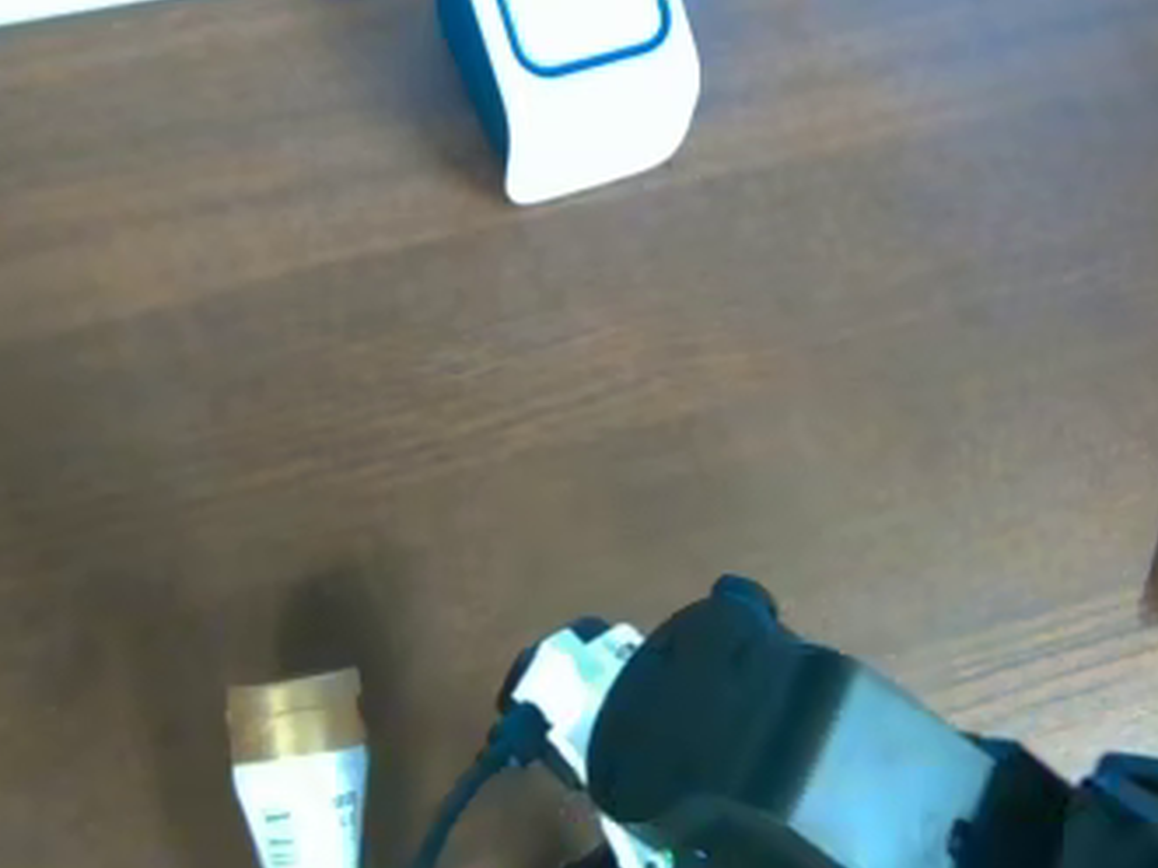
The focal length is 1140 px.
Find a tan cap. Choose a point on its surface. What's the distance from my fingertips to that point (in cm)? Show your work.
Where the fingertips would meet: pixel (498, 849), depth ≈ 9.5 cm
Tan cap: pixel (288, 719), depth ≈ 38.6 cm
Ahead = object depth - fingertip depth = 38.6 - 9.5 = 29.1 cm
Right of the fingertips ≈ -7.4 cm
Down from the fingertips ≈ 5.9 cm
Straight-line distance = √(ahead² + right² + down²) = √(29.1² + (-7.4)² + 5.9²) = 30.6 cm
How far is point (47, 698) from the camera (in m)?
0.428
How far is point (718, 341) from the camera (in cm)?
51.6
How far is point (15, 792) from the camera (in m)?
0.417
